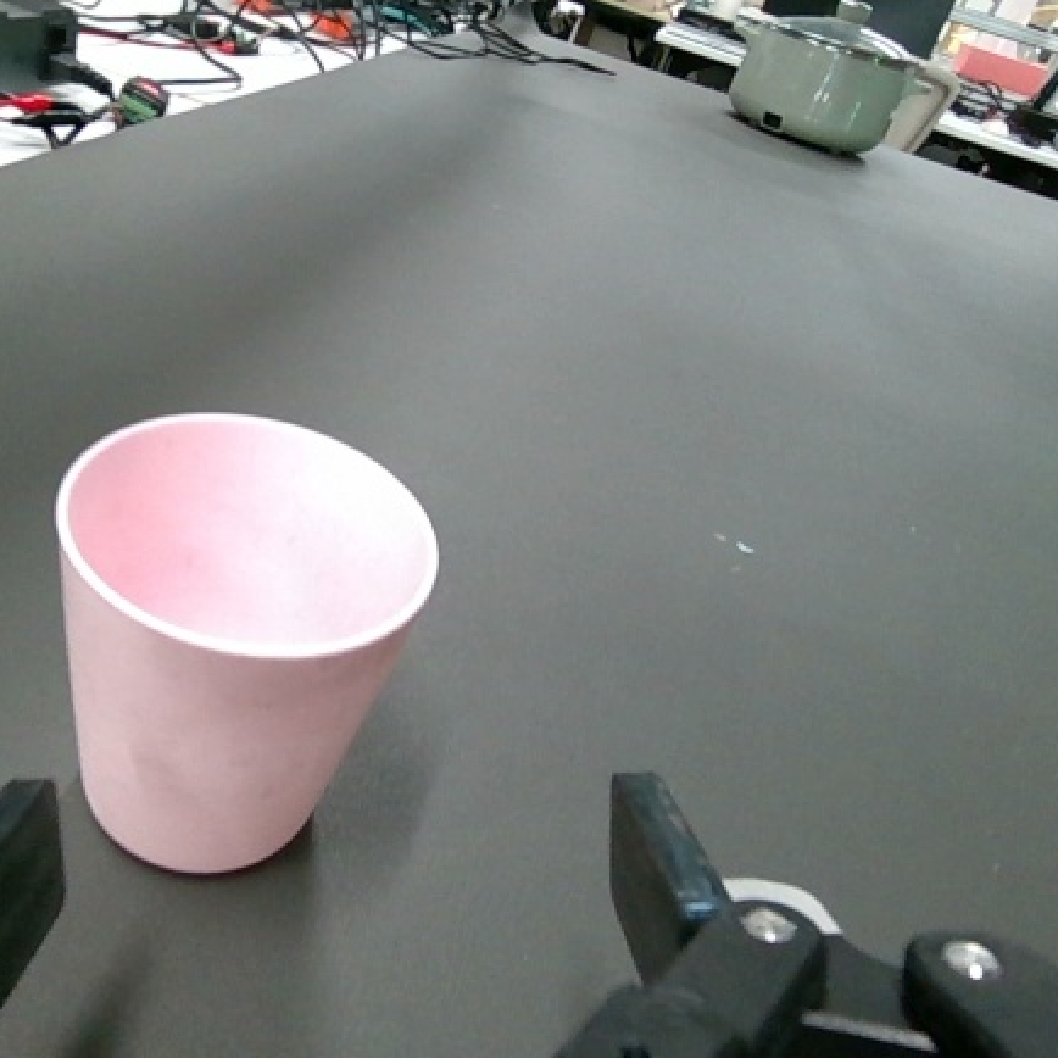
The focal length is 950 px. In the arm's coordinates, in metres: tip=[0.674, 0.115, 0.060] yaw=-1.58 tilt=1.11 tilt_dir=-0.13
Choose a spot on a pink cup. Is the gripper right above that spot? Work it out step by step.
Pink cup: pixel (249, 564)
Spot straight below the gripper: (289, 1010)
Offset right in the picture ≈ -0.025 m
Offset up in the picture ≈ 0.079 m
Picture right, in the arm's axes = (cos(yaw), sin(yaw)) = (cos(-1.58), sin(-1.58)) = (-0.009, -1.000)
Picture up, in the arm's axes = (-sin(yaw), cos(yaw)) = (1.000, -0.009)
Move = offset right × picture right + offset up × picture up = -0.025 × (-0.009, -1.000) + 0.079 × (1.000, -0.009) = (0.079, 0.024) m
Goal = tip + move = (0.674, 0.115) + (0.079, 0.024) = (0.753, 0.139) m
Length of the move = √(0.079² + 0.024²) = 0.083 m
Lined up (within 0.02 m)? 0.083 ≥ 0.02, so no
